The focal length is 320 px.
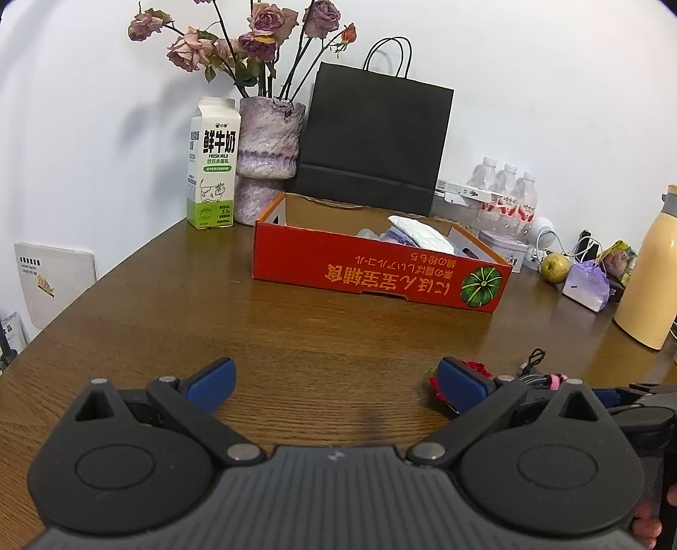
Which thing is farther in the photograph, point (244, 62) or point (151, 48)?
point (151, 48)

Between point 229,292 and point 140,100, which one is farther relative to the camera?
point 140,100

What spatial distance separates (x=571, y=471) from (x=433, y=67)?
743 millimetres

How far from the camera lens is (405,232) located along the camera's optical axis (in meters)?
0.423

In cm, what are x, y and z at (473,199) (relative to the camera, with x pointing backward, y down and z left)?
(-55.9, -16.0, -26.5)

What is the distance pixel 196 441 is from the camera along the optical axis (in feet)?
0.209

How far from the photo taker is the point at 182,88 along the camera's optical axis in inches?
21.48

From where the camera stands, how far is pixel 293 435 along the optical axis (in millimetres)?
183

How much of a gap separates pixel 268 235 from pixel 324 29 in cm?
35.5

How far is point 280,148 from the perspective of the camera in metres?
0.514

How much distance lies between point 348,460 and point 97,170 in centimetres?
87.7

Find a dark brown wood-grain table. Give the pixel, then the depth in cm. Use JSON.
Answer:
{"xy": [321, 339], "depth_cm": 28.7}

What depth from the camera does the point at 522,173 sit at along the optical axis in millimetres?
655

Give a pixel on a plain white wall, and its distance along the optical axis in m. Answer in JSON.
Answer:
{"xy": [529, 85], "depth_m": 0.559}

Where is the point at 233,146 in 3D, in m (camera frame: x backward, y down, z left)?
(-0.489, -0.233, 0.178)

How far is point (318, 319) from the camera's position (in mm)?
317

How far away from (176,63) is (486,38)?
2.182ft

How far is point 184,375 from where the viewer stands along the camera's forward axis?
0.684 ft

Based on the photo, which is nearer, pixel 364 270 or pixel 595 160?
pixel 364 270
